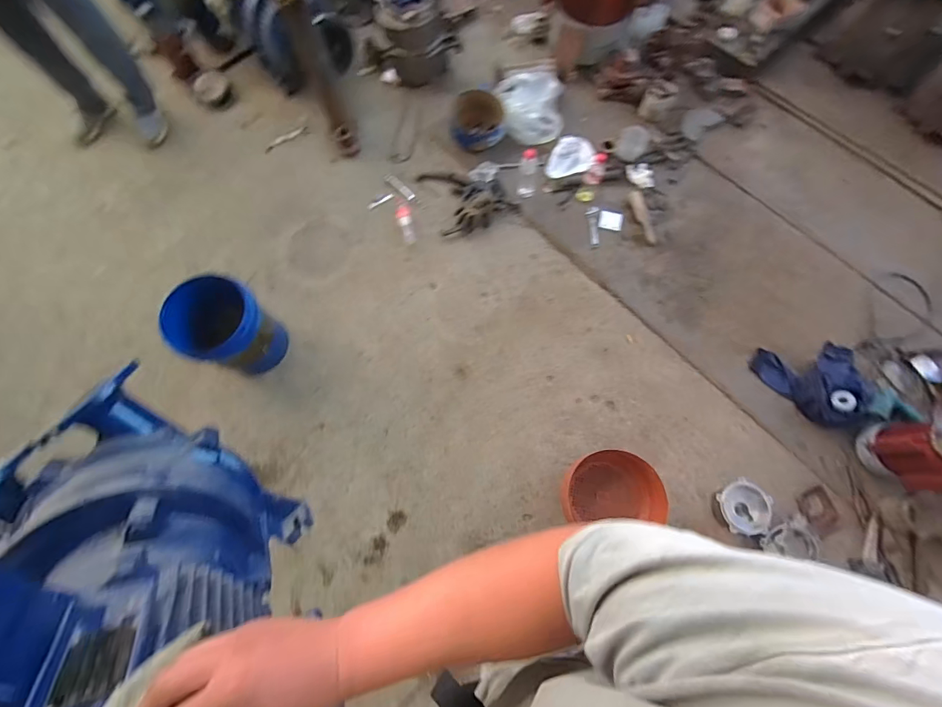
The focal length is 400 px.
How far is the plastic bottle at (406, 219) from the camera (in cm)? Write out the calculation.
Edge pixels: (402, 199), (409, 244)
Real size ≈ 19.5 cm
Apparent size = sqrt((409 - 402)^2 + (244 - 199)^2) = 46 px
Depth = focal length * real size / apparent size = 400 * 19.5 / 46 = 169.6 cm
